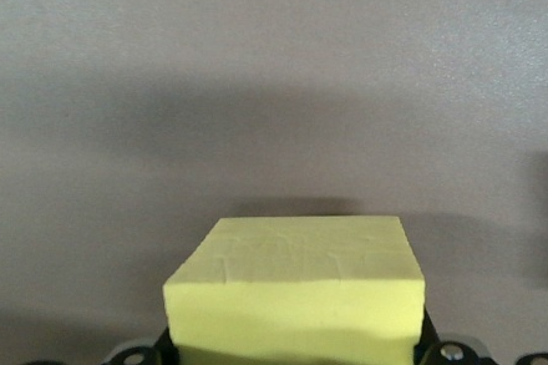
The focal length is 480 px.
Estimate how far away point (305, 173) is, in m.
0.209
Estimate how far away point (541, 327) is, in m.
0.207
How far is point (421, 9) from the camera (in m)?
0.200
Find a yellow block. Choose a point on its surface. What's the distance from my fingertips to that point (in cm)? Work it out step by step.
Where the fingertips would meet: pixel (306, 304), depth ≈ 16.4 cm
Yellow block: pixel (294, 314), depth ≈ 11.7 cm
Ahead = object depth − fingertip depth = 11.7 − 16.4 = -4.7 cm
Right of the fingertips ≈ 0.0 cm
Down from the fingertips ≈ -1.5 cm
Distance = √(ahead² + right² + down²) = √((-4.7)² + 0.0² + (-1.5)²) = 4.9 cm
